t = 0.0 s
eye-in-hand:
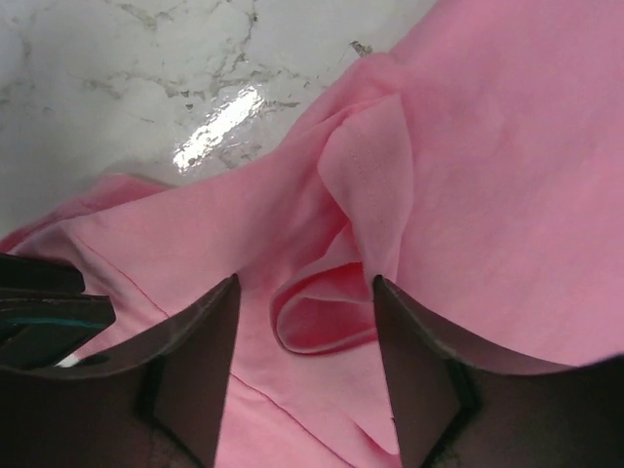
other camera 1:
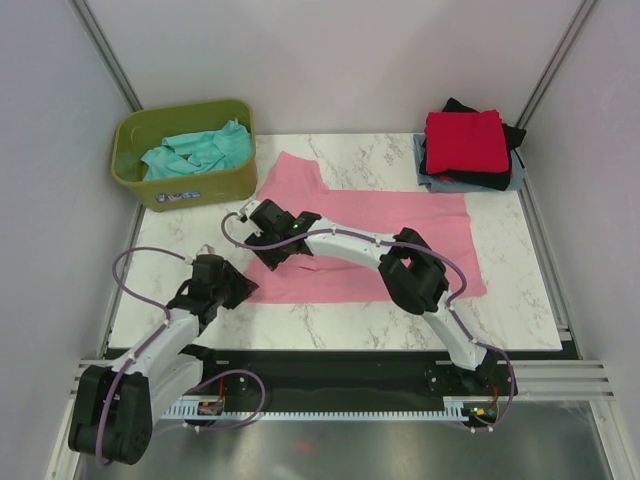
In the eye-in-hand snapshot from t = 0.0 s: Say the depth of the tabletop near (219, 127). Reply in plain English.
It's roughly 166 millimeters from the lens.
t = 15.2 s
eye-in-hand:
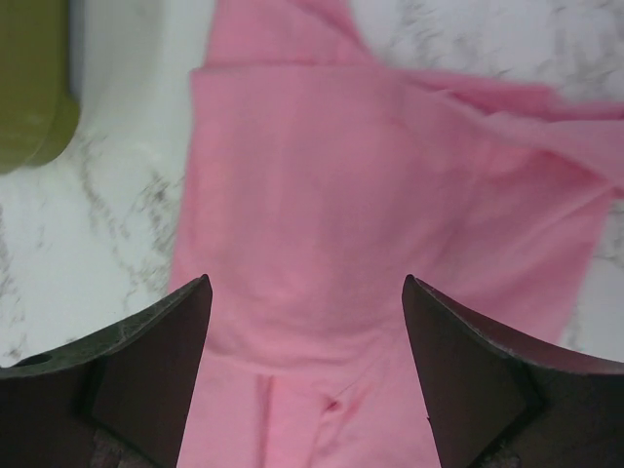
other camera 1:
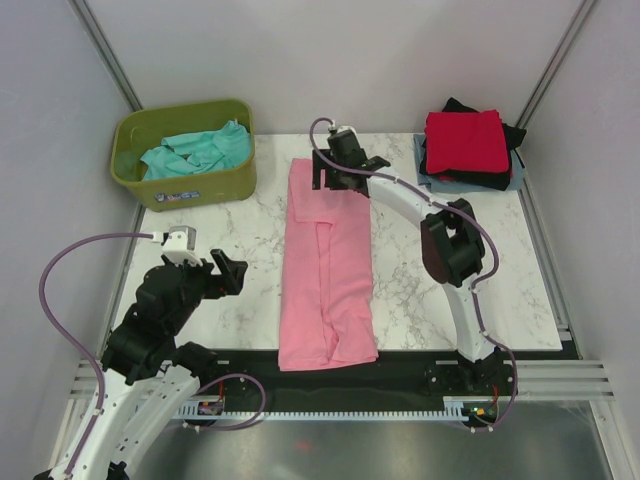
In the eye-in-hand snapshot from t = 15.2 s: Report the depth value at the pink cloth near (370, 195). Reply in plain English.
I'd estimate 229 millimeters.
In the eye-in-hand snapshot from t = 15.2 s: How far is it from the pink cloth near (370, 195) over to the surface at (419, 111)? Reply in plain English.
They're about 55 millimeters apart.
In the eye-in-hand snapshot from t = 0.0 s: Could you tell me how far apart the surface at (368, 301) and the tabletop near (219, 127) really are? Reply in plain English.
They're about 98 millimeters apart.
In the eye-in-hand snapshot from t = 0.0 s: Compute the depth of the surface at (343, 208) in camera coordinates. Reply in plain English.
It's about 143 millimeters away.
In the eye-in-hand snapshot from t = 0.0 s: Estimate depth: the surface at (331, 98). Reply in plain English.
Close to 148 millimeters.
